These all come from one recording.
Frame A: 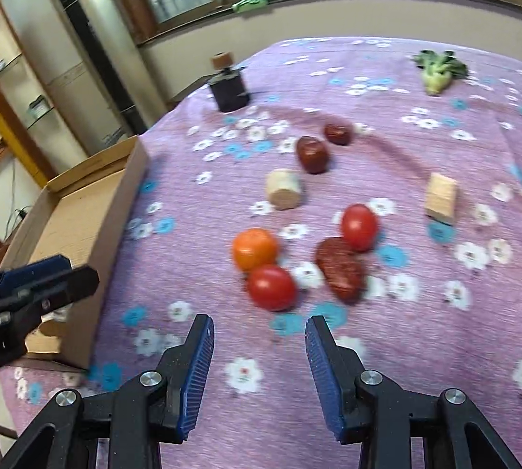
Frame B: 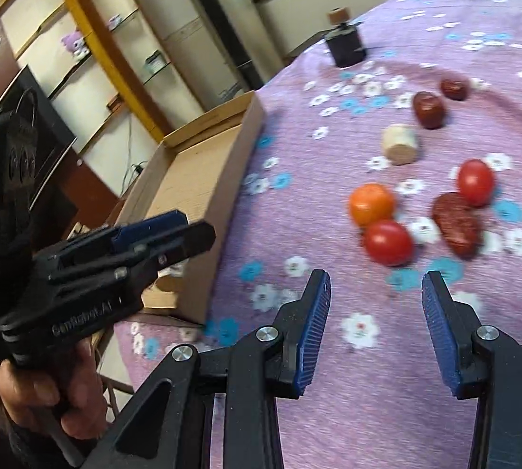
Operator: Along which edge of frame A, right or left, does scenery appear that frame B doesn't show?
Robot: Right.
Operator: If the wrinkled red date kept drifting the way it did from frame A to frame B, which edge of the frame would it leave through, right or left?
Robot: Right.
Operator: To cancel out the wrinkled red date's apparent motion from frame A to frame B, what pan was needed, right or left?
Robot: Right.
